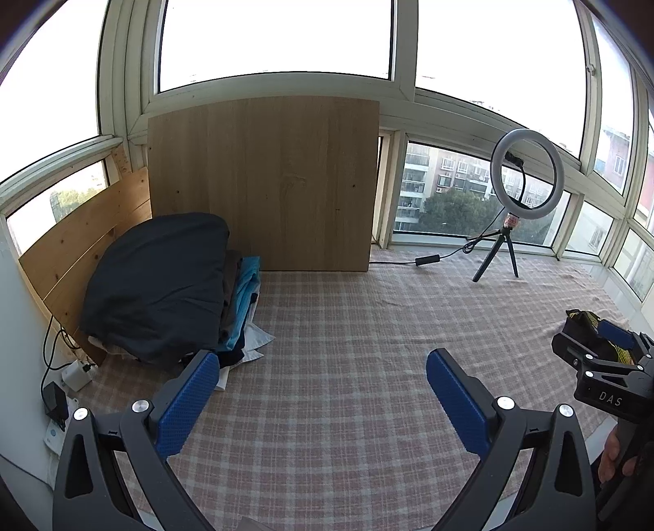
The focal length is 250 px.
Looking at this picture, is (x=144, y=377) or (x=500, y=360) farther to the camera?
(x=500, y=360)

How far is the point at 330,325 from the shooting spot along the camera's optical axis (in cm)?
48.1

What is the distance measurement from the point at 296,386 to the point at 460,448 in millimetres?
285

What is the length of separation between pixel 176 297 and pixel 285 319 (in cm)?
22.4

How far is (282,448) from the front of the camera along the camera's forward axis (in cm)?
28.9

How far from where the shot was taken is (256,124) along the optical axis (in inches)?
18.07

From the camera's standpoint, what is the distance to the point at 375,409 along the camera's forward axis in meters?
0.344

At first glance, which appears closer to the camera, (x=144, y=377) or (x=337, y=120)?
(x=144, y=377)

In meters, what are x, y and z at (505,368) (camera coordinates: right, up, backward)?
(0.368, -0.187, -0.388)

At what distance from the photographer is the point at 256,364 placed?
0.400m

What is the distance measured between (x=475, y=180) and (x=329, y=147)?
1.627 ft

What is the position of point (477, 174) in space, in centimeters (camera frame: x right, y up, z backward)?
(48.6, 32.2, -64.1)

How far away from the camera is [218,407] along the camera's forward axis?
1.077 ft

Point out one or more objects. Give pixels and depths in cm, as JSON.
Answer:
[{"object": "wooden board", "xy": [261, 184], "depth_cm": 52.1}, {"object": "checked cloth", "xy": [347, 347], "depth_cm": 44.0}]

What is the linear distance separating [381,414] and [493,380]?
0.236 meters

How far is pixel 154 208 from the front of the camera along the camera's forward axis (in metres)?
0.518

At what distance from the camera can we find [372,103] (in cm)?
45.0
